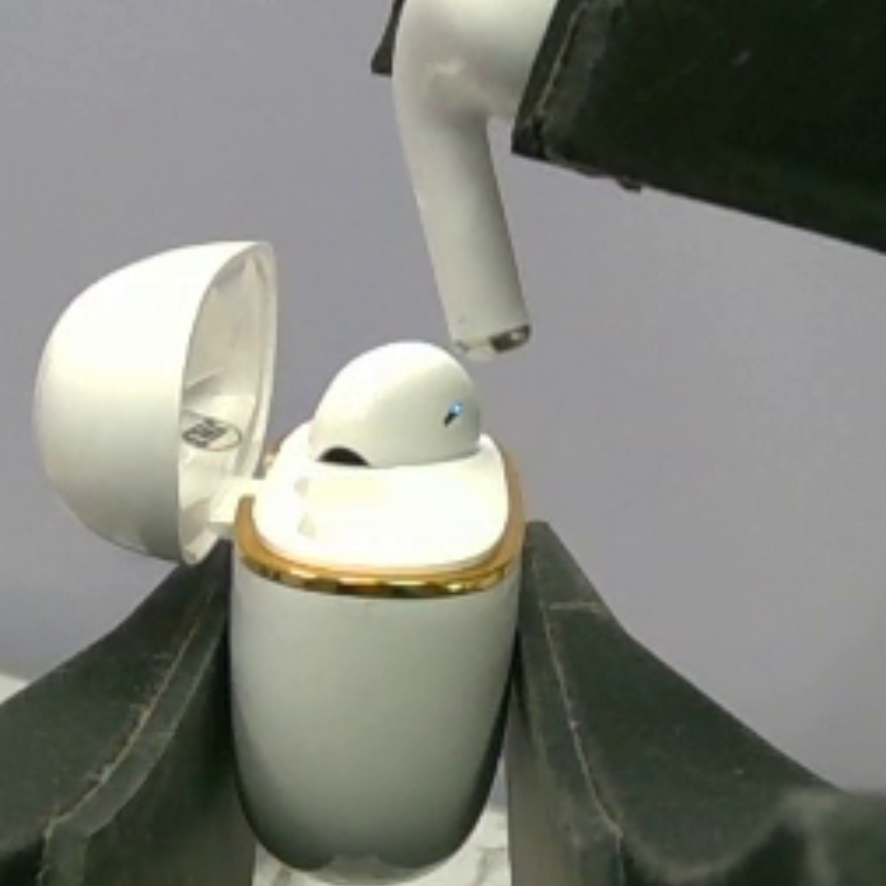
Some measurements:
Query: Which of these is closer to the viewer: the smooth white earbud @ (400, 404) or the lid @ (159, 411)? Return JSON.
Result: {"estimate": "lid"}
Query: Guess how far the charging case @ (376, 576) is from the lens. Use inches. Round it. Return JSON.
Result: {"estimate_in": 4}
Query: Does a 1.5 in opening suffice to grasp the smooth white earbud @ (400, 404) across its width? Return JSON.
Result: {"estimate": true}
